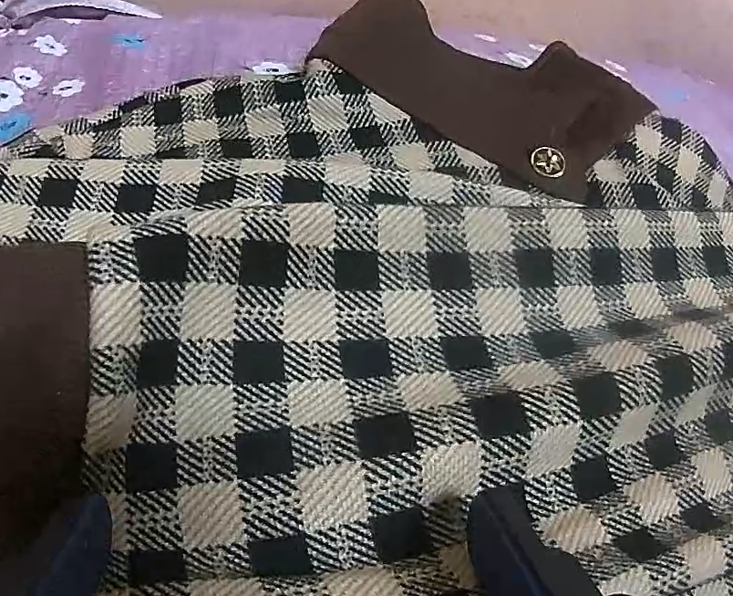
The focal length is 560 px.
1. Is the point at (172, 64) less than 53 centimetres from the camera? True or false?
true
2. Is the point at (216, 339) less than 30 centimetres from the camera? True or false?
true
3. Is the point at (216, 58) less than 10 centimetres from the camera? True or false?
false
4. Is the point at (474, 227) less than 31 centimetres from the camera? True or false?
true
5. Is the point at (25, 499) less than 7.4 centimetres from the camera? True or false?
false
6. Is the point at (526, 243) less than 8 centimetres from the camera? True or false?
false
